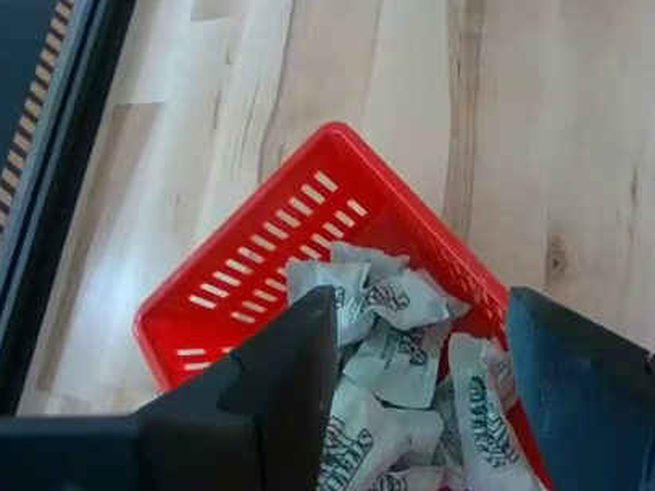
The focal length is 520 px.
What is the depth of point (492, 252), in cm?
21.3
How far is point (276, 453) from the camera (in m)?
0.064
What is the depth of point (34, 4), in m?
1.967
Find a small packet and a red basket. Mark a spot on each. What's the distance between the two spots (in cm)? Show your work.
Small packet: at (394, 364), depth ≈ 18.2 cm
Red basket: at (333, 196), depth ≈ 21.2 cm
Gap across the image ≈ 6.4 cm
Depth gap = 21.2 - 18.2 = 3.0 cm
Total distance = √(gap across the image² + depth gap²) = √(6.4² + 3.0²) = 7.1 cm
